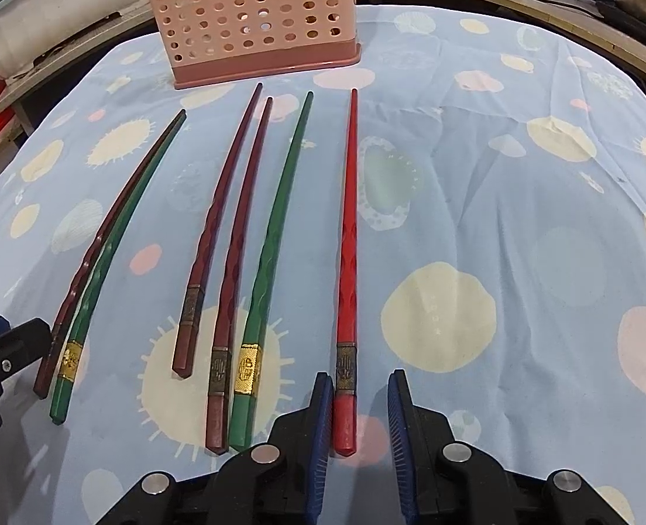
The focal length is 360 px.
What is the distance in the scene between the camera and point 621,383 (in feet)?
0.342

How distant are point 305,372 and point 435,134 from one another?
0.161 meters

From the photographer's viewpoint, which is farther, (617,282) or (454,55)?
(454,55)

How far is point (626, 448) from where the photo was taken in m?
0.087

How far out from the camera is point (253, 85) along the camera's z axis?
0.285 meters

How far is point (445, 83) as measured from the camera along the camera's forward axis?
0.254 m

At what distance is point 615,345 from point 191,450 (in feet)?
0.585

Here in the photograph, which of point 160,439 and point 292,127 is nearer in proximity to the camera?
point 160,439

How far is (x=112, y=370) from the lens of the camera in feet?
0.455

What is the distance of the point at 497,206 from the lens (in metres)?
0.166

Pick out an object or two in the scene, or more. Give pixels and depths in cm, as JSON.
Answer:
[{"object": "red chopstick", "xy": [346, 277], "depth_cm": 15.3}]

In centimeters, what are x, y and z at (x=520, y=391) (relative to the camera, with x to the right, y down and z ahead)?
(7.2, 4.7, 11.3)

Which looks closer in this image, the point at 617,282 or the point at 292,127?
the point at 617,282

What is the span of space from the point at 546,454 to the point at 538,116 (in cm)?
22.5

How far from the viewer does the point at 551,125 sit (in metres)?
0.204

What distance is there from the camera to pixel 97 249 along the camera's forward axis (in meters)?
0.185

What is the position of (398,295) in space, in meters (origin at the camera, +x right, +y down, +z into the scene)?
(0.031, 0.013, 0.146)

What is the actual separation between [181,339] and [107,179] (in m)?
0.167
